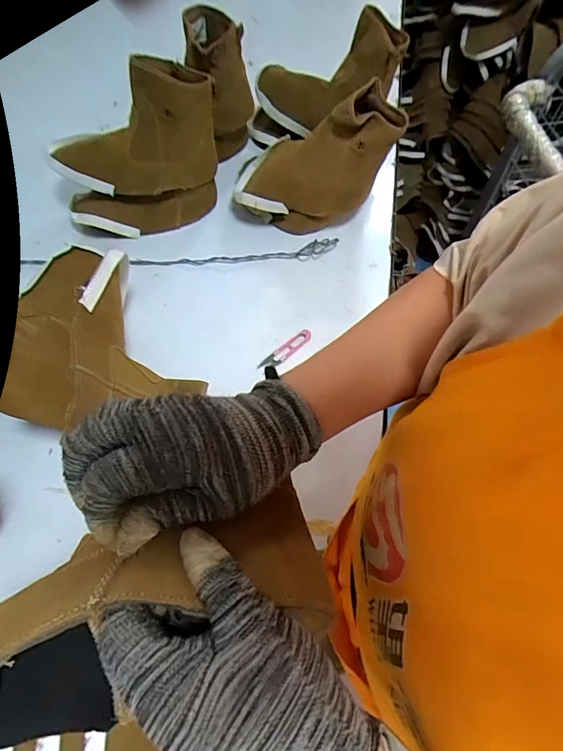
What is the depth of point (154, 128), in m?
0.64
